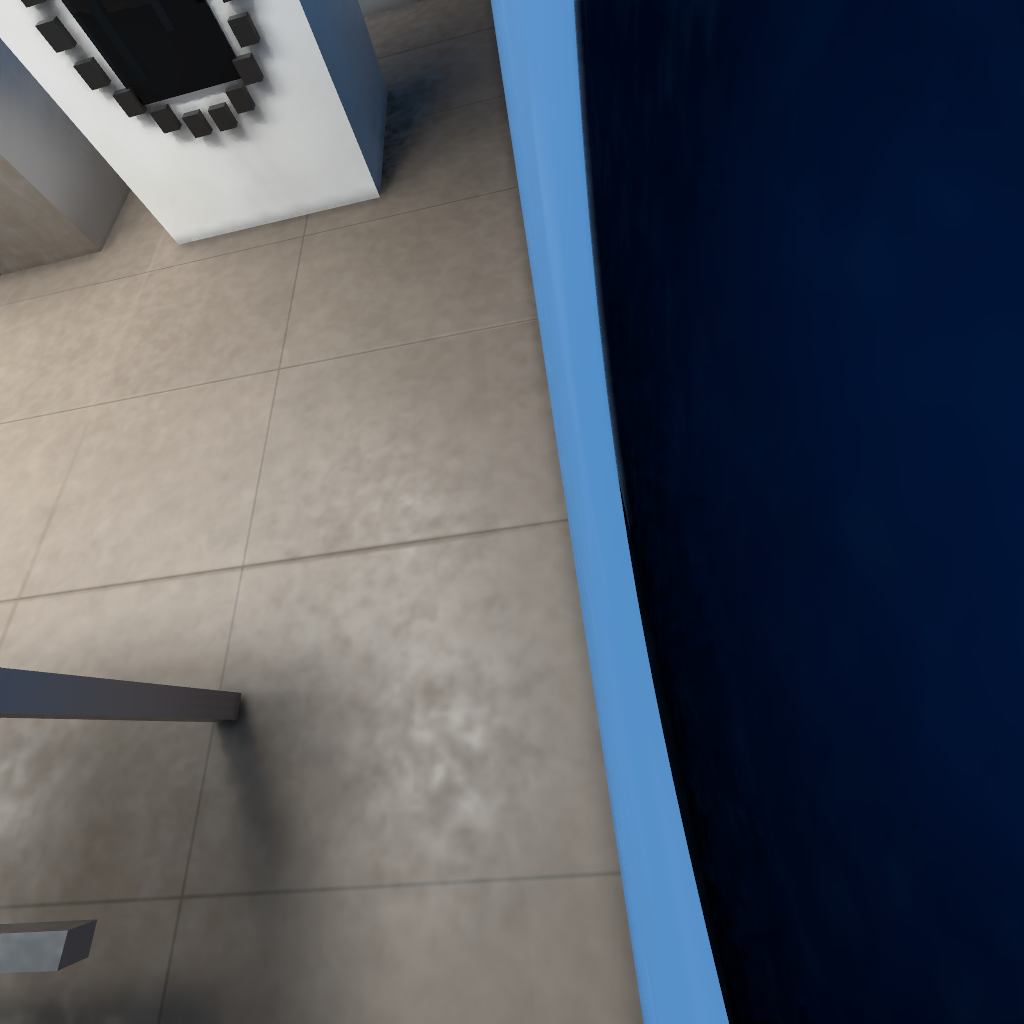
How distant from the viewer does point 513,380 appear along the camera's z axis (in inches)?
45.65

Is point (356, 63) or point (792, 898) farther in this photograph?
point (356, 63)

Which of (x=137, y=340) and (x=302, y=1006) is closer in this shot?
(x=302, y=1006)

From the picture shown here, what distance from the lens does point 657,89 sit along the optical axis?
14.68 inches

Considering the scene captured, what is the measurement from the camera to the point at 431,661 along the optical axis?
0.896 meters

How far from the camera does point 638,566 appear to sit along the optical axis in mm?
891

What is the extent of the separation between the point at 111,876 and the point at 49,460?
3.671ft

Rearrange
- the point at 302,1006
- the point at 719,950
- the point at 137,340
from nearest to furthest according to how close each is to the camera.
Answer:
the point at 719,950, the point at 302,1006, the point at 137,340

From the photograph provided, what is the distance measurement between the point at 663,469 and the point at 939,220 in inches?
16.56

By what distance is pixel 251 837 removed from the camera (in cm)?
81.7

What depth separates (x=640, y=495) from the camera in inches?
29.39

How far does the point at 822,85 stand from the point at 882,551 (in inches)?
7.25

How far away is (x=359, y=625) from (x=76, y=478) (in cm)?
99.7

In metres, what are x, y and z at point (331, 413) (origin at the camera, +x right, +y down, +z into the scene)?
(-0.475, -0.259, 1.216)

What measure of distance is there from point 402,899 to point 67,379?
5.822 ft

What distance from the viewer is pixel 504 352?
120.5cm

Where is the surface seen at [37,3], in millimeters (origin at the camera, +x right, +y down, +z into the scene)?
(-1158, -1241, 1127)

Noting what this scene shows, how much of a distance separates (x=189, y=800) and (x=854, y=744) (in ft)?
3.559

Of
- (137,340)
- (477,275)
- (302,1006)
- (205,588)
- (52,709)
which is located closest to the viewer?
(52,709)

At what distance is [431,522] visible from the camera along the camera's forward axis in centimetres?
102.6

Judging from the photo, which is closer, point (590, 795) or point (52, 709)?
point (52, 709)

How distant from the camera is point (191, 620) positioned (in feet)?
3.356

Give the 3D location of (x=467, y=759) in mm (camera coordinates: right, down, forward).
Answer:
(-78, 436, 812)
